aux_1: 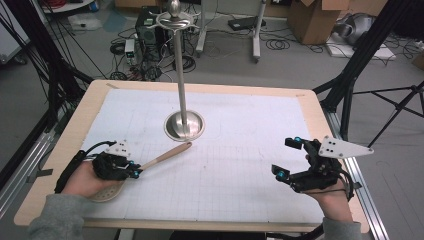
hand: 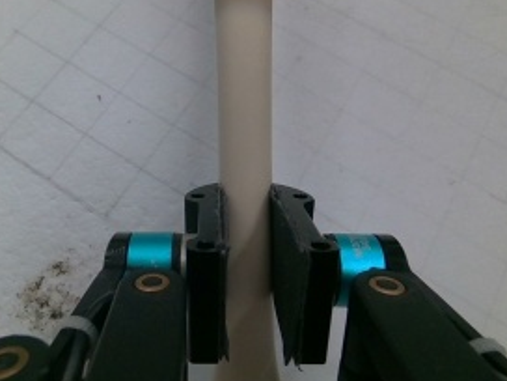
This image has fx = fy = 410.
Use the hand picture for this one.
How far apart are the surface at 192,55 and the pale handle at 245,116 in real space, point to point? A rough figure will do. About 6 cm
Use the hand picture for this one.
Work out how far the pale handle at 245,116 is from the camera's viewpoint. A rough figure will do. About 11 cm
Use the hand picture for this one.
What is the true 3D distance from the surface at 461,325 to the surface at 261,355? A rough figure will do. About 5 cm
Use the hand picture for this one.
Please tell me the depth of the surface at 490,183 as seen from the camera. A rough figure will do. About 15 cm
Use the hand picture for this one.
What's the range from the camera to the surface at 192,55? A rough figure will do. About 15 cm
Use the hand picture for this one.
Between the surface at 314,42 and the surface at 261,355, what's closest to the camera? The surface at 261,355
